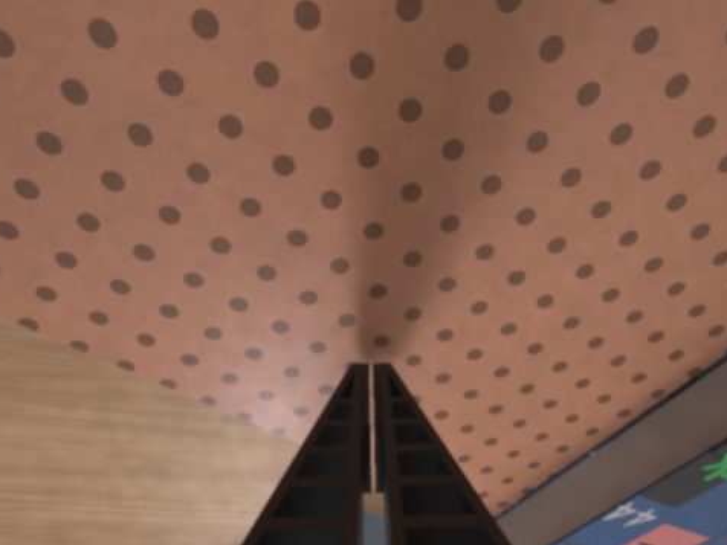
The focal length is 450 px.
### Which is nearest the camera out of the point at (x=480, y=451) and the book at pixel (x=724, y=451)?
book at pixel (x=724, y=451)

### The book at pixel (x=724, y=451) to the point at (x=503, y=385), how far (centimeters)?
6.0

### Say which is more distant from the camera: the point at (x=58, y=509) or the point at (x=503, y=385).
point at (x=58, y=509)

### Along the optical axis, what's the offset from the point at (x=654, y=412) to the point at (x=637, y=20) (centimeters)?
-6.3

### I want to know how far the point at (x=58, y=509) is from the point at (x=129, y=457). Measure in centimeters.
4.2

